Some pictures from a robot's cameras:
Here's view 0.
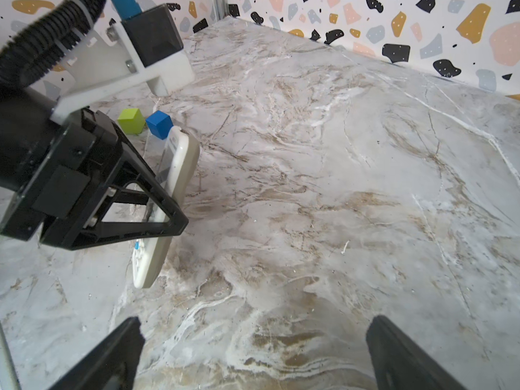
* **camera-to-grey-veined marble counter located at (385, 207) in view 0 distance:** 31cm
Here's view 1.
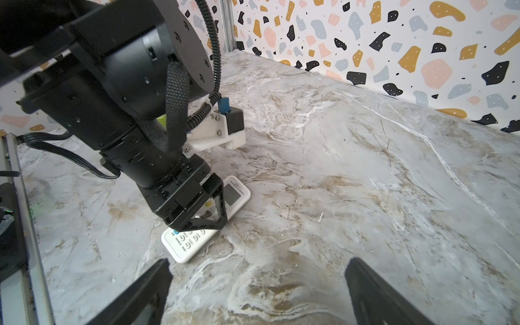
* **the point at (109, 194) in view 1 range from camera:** 33cm
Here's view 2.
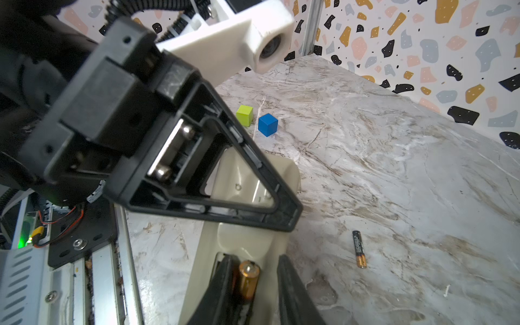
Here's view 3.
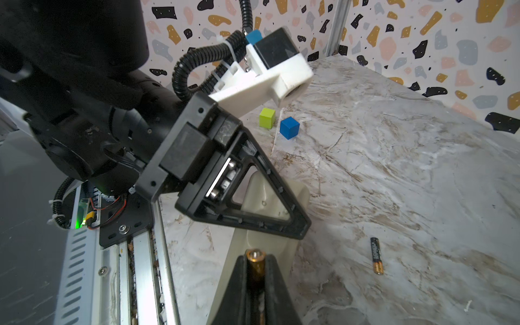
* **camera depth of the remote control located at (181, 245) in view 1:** 26cm
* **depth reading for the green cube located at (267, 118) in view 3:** 41cm
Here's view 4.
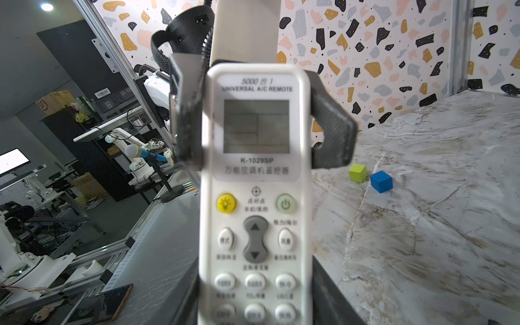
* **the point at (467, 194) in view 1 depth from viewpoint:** 30cm
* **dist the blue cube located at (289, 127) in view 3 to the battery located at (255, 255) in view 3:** 32cm
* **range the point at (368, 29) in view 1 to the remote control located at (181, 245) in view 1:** 61cm
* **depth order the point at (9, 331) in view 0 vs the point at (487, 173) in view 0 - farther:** the point at (487, 173) in view 0
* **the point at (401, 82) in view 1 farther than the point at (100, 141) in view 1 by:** 35cm
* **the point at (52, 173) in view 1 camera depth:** 38cm
